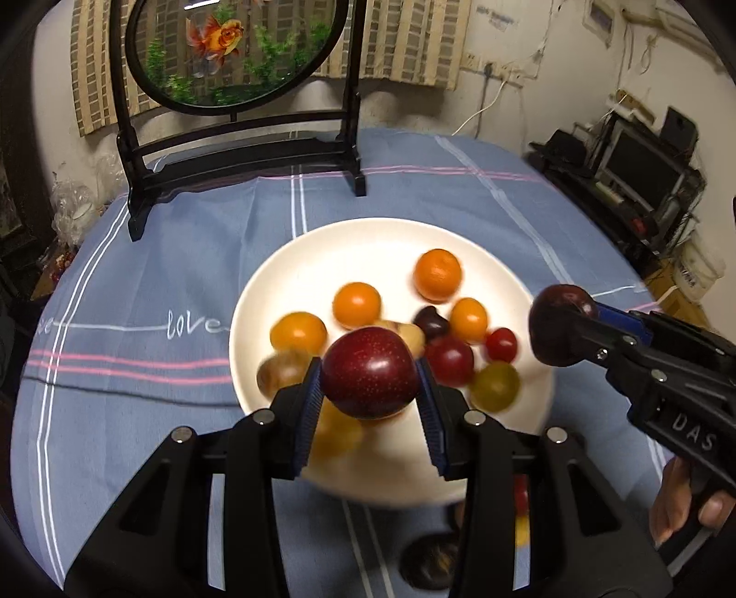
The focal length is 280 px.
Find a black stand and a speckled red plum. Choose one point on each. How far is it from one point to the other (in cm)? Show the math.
Black stand: pixel (239, 152), depth ≈ 34.6 cm
Speckled red plum: pixel (368, 370), depth ≈ 9.4 cm
Gap in the image plane ≈ 29.5 cm
Depth gap = 34.6 - 9.4 = 25.2 cm
Total distance = sqrt(gap in the image plane^2 + depth gap^2) = sqrt(29.5^2 + 25.2^2) = 38.8 cm
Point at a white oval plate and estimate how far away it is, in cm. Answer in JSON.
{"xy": [272, 285], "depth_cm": 22.8}
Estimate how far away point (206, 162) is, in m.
0.335
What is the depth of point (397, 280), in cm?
26.7
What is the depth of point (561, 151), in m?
0.881
